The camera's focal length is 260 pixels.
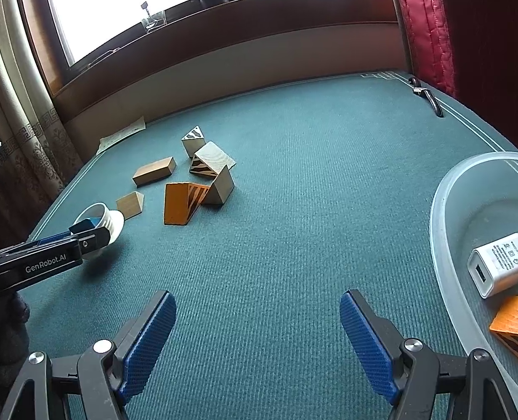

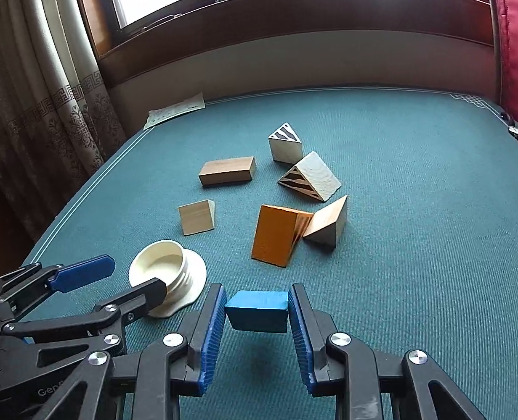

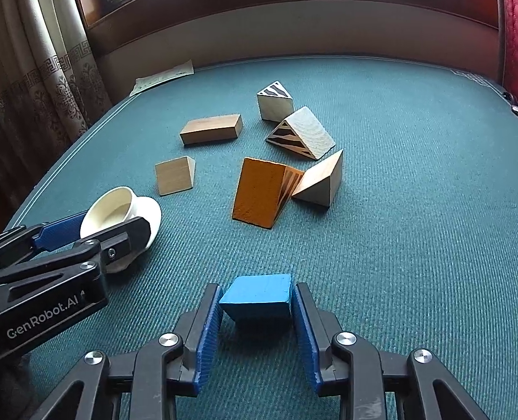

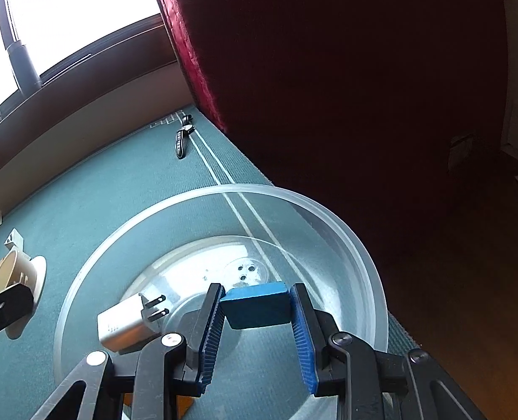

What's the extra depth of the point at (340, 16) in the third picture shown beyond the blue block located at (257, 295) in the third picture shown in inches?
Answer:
11.4 in.
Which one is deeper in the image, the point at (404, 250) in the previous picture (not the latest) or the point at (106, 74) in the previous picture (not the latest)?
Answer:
The point at (106, 74) in the previous picture (not the latest) is further away.
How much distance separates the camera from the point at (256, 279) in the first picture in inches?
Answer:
Estimated at 6.8 in.
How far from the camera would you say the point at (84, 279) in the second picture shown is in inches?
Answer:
I'd estimate 6.3 in.
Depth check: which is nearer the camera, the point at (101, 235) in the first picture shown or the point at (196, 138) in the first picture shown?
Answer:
The point at (101, 235) in the first picture shown sits closer.
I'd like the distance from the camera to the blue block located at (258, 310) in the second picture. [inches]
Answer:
The camera is 4.4 in from the blue block located at (258, 310) in the second picture.
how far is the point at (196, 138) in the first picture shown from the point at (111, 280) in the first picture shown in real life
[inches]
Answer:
Approximately 8.1 in.
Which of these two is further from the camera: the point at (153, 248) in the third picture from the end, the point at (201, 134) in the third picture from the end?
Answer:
The point at (201, 134) in the third picture from the end is further.
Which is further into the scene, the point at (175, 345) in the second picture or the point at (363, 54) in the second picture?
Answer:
That's the point at (363, 54) in the second picture.
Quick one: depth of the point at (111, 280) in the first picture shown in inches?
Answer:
Approximately 8.2 in.
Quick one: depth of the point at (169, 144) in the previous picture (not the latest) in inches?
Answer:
Looks like 10.5 in.
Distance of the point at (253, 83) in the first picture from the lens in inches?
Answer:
About 22.9 in.
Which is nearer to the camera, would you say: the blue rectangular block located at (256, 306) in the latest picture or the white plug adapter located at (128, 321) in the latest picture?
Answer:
The blue rectangular block is nearer.
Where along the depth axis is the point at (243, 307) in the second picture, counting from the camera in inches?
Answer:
Roughly 4.4 in from the viewpoint.
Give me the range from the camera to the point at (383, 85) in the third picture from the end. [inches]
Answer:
Maybe 17.6 in.
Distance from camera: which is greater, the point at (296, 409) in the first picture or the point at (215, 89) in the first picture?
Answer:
That would be the point at (215, 89) in the first picture.
